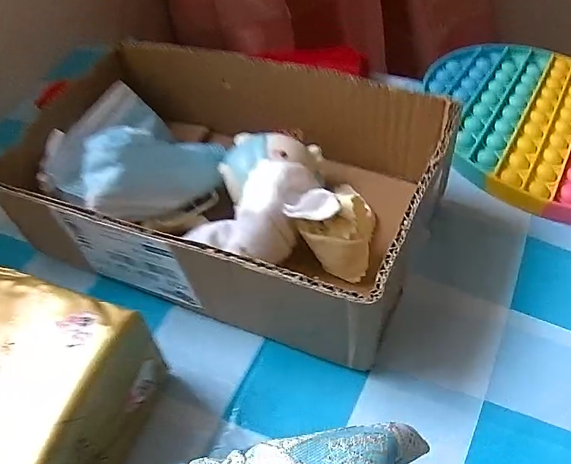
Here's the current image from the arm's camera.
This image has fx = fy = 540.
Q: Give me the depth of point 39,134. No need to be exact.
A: Around 30 centimetres
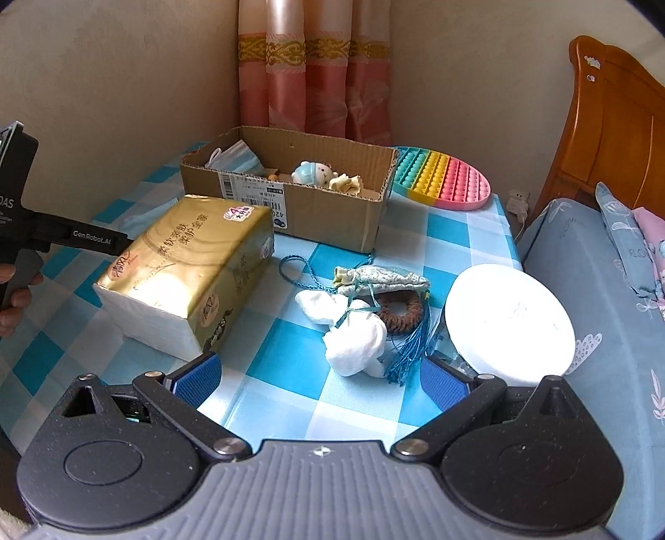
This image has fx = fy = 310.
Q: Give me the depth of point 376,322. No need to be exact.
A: Around 20 centimetres
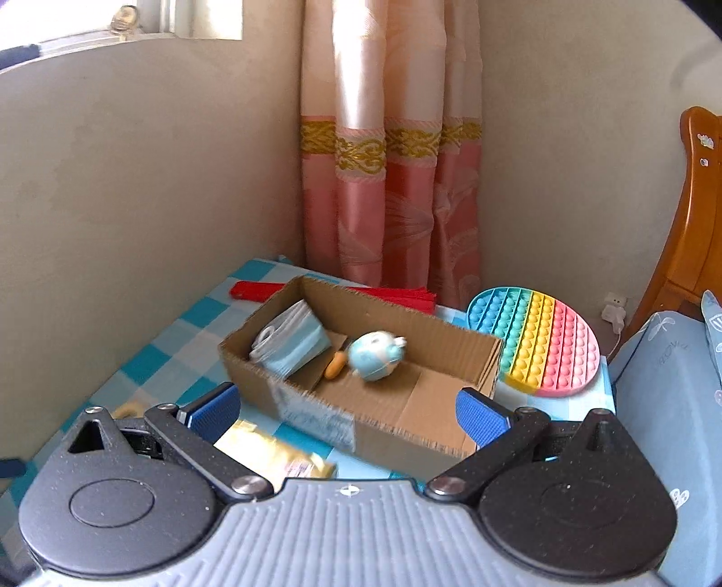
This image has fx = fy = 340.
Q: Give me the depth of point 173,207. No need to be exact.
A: Around 36 centimetres
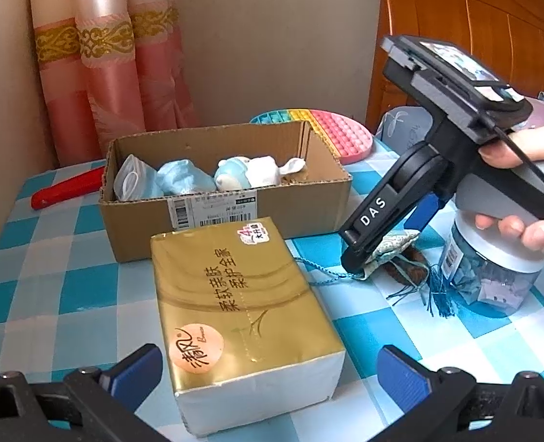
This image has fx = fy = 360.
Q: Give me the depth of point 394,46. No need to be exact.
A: Around 18 centimetres
